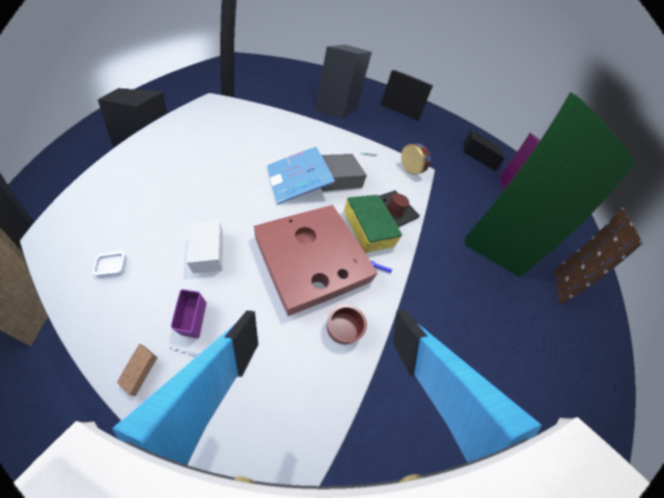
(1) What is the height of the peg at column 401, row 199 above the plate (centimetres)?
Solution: 3.3 centimeters
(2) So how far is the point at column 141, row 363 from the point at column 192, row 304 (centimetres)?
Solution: 12.8 centimeters
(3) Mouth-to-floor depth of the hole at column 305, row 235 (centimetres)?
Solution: 1.6 centimeters
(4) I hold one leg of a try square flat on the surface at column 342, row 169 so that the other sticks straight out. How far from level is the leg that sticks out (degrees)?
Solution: 90 deg
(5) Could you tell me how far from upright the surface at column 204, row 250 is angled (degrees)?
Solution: 90 deg
